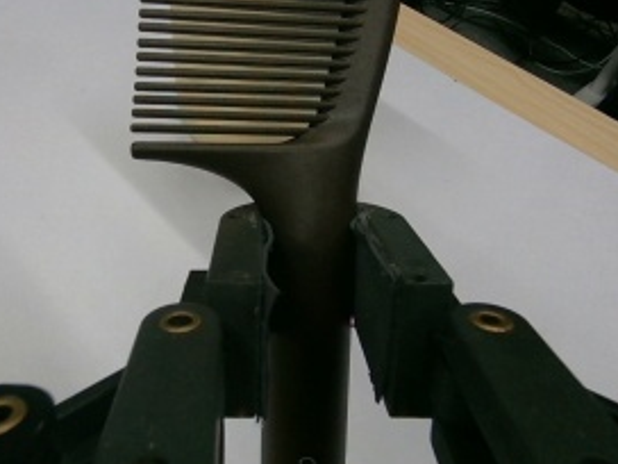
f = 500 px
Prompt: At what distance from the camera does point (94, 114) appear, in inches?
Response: The camera is 12.1in from point (94, 114).

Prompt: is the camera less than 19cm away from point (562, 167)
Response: No.

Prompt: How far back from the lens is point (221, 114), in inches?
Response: I'd estimate 3.8in.

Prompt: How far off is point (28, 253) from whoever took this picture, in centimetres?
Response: Maybe 23.8cm.

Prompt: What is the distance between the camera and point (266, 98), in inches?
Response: About 3.9in.

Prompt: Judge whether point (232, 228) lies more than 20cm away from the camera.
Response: No.

